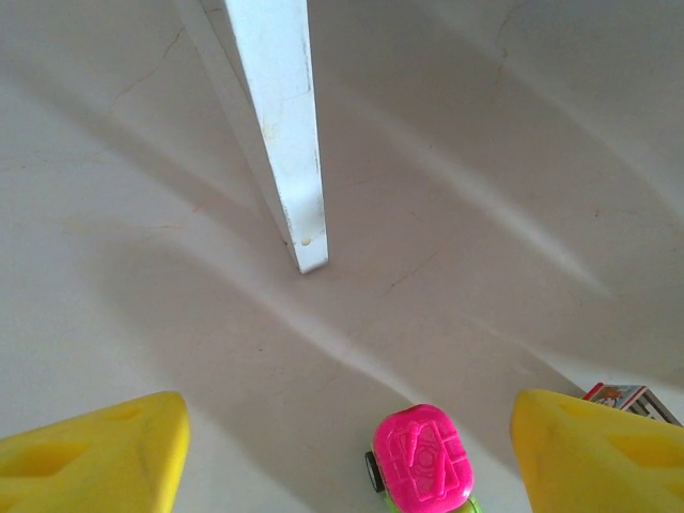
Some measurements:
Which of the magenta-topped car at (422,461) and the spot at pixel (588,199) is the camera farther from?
Looks like the spot at pixel (588,199).
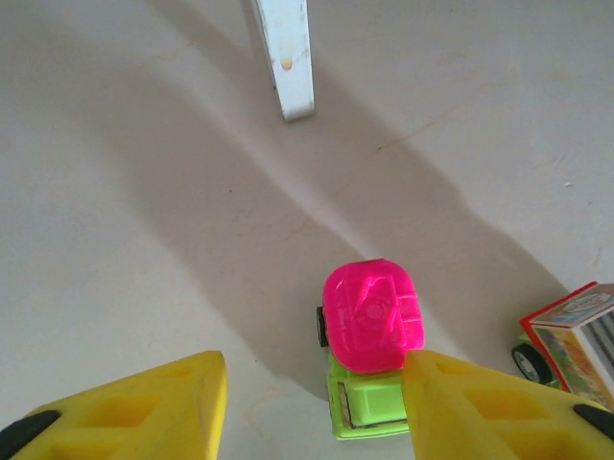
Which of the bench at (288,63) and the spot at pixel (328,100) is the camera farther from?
Looks like the spot at pixel (328,100).
